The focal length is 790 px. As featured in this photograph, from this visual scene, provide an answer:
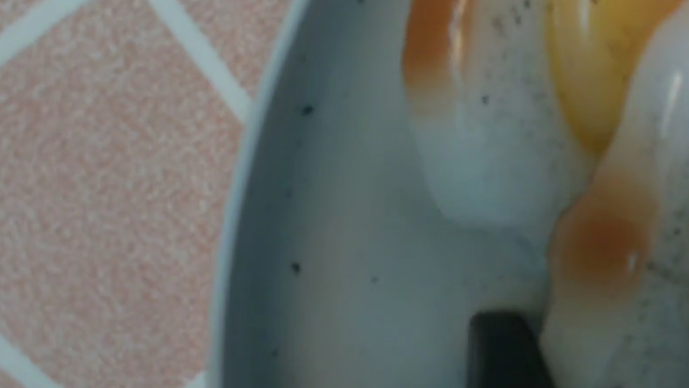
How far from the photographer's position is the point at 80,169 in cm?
9.8

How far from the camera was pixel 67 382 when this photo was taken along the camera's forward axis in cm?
10.5

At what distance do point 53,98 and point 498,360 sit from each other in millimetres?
62

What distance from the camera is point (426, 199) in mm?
109

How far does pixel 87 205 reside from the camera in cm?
10.0

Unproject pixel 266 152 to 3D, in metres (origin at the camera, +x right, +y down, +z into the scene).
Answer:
(-0.010, -0.005, 0.101)

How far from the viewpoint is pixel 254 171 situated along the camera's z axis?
10.2 cm

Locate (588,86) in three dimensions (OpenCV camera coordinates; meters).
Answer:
(0.030, -0.013, 0.099)

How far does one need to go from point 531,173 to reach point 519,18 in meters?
0.020

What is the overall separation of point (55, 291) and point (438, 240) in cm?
5.1

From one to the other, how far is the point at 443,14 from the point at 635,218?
34 millimetres

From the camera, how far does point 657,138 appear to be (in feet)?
0.314

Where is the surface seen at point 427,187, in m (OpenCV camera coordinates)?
(0.011, -0.001, 0.108)

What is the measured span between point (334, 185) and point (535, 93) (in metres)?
0.028

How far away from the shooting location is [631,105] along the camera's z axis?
0.320 ft

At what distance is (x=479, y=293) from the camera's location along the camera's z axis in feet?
0.379

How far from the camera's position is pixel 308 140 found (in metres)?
0.102

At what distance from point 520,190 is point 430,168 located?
12 mm
